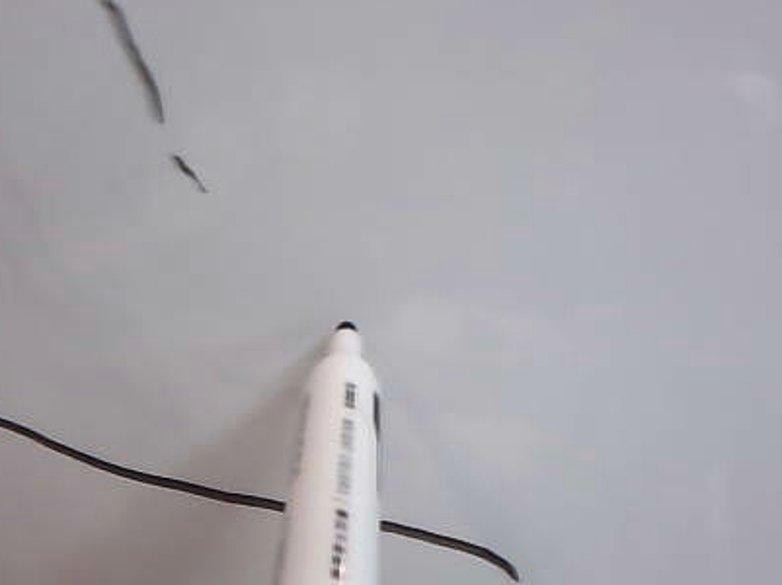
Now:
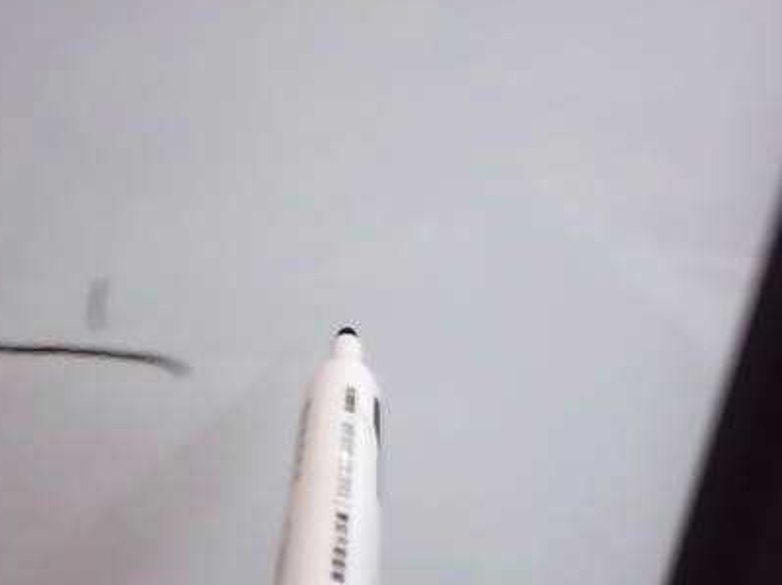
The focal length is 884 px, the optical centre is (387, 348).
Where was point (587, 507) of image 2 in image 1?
out of view
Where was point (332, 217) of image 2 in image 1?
[746, 382]
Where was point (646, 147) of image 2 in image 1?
out of view
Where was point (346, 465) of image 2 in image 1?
moved
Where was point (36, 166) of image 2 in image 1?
[321, 276]
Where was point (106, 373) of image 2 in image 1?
[381, 551]
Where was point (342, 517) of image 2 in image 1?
moved
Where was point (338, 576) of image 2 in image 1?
moved
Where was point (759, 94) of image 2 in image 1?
out of view
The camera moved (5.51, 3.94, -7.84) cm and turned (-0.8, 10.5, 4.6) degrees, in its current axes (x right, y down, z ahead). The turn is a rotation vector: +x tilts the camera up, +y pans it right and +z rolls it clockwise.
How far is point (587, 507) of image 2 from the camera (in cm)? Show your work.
In image 1: out of view, so can't triangulate
Estimated depth ≈ 28.2 cm
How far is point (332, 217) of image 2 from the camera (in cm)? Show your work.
In image 1: (746, 382)
Lens distortion: small
With the camera's turn undone = (746, 382) rotated by (0.8, -10.5, -4.6) degrees = (570, 347)
Disparity in x = 570 - 332 = 238 px
Pixels from centre = 570 - 387 = 183 px
Depth = (focal length * move right - pixels from centre * move ahead) / disparity = (884 * 5.51 - 183 * (-7.84)) / 238 = (4870.84 - (-1434.72)) / 238 = 6305.56 / 238 = 26.5 cm
